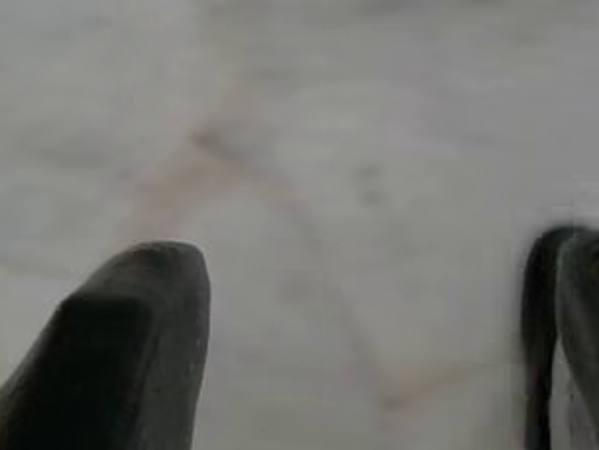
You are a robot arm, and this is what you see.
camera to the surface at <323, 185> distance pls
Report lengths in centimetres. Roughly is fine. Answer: Depth: 67 centimetres.
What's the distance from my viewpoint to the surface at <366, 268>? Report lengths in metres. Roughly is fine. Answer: Estimated at 0.64 metres.
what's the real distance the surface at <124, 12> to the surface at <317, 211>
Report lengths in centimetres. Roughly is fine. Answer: Around 29 centimetres, point to point.
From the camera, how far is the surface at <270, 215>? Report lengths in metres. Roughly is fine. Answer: 0.68 metres, roughly.
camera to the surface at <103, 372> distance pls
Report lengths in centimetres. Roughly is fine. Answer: Approximately 7 centimetres.
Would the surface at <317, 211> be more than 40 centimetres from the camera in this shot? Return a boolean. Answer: true
